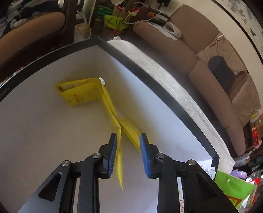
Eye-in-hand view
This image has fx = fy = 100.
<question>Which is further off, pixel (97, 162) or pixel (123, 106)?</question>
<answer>Pixel (123, 106)</answer>
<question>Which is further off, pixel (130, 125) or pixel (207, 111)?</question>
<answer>Pixel (207, 111)</answer>
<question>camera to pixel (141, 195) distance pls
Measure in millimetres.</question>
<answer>140 mm</answer>
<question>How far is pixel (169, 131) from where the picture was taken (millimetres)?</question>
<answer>151 mm</answer>
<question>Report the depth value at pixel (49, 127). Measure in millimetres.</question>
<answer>131 mm</answer>
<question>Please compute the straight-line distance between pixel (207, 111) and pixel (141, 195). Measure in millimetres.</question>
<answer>847 mm</answer>
